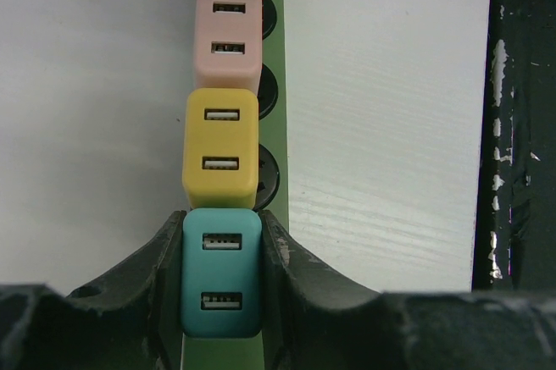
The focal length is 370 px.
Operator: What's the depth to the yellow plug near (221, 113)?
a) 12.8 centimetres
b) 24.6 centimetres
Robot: a
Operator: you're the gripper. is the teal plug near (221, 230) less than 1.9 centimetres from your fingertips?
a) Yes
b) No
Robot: b
